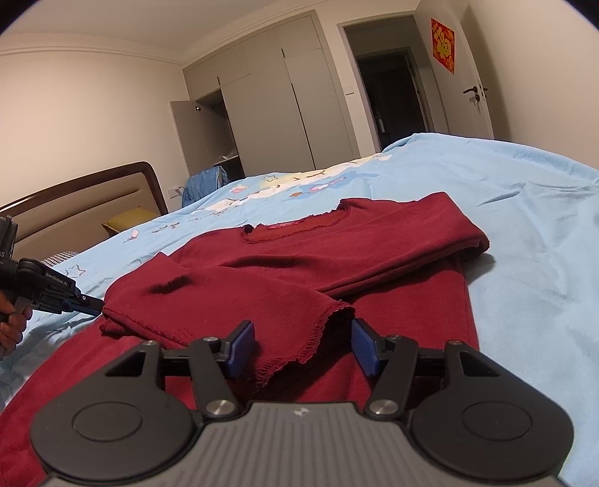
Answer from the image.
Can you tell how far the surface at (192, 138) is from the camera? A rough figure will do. 291 centimeters
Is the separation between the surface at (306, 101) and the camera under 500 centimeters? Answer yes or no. yes
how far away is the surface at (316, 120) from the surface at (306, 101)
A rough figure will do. 24 centimeters
